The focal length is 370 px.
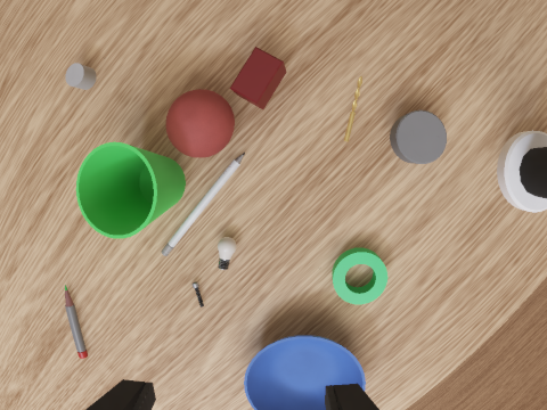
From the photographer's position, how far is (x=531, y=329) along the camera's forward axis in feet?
3.699

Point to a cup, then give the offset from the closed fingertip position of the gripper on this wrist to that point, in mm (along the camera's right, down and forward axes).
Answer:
(127, 188), offset (-143, -71, 269)

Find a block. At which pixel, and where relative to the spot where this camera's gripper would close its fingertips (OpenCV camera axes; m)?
(259, 78), offset (-0.003, -0.168, 0.225)

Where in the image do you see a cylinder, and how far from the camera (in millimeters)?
[418, 137], 322 millimeters

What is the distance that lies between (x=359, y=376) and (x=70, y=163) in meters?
0.416

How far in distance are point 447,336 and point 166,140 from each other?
15.31 inches

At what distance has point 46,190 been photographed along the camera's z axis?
0.405 m

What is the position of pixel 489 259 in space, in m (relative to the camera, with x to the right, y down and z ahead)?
(0.243, 0.061, 0.359)

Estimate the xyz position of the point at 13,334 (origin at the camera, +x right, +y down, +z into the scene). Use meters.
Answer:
(-0.408, 0.201, 0.445)

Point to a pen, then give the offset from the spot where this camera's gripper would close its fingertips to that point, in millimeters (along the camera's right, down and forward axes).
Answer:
(202, 204), offset (-64, -54, 283)

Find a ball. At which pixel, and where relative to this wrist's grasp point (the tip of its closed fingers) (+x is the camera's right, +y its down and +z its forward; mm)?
(199, 123), offset (-54, -124, 216)

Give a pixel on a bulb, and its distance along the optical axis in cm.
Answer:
(226,252), 36.8 cm

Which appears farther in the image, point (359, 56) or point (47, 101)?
point (47, 101)

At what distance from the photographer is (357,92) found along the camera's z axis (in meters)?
0.349

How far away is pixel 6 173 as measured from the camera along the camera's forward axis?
1.344 ft

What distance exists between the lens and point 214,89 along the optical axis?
1.206ft

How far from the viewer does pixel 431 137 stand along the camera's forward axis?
32.1 centimetres

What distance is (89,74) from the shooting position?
364mm

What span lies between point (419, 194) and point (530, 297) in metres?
1.173

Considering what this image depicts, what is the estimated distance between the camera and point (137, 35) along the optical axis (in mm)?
368

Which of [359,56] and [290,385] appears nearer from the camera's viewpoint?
[359,56]

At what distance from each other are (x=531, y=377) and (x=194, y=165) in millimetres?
1601
